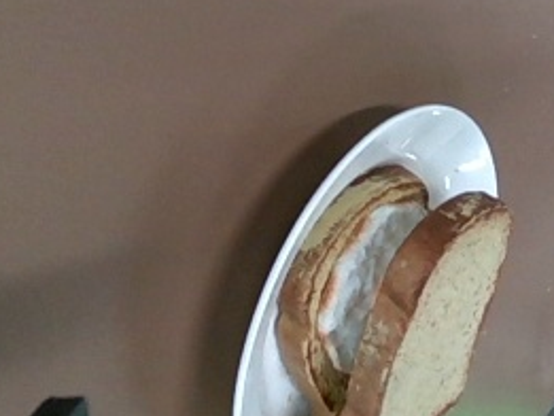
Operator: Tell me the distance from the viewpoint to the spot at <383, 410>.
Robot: 15.1 inches.
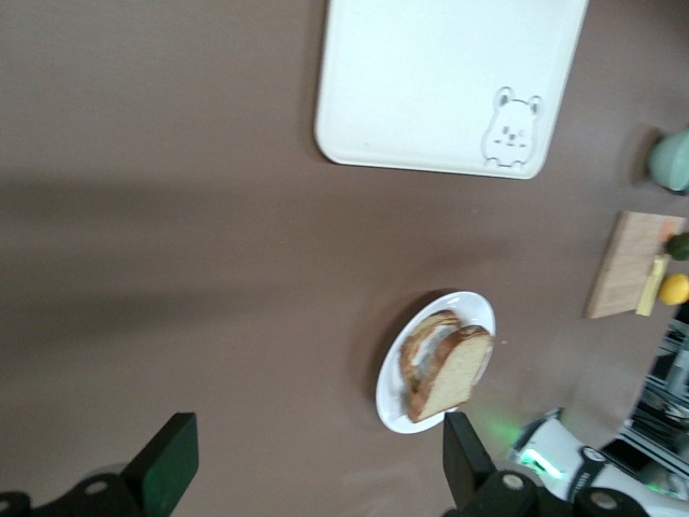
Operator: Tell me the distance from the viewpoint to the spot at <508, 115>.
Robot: 21.1 inches.
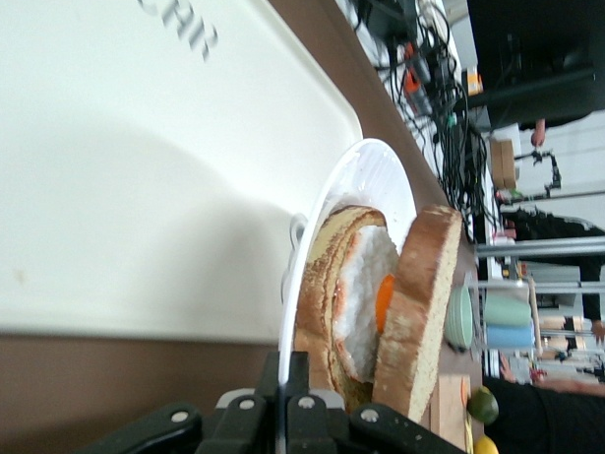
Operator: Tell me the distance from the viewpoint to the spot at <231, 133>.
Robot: 10.8 inches.
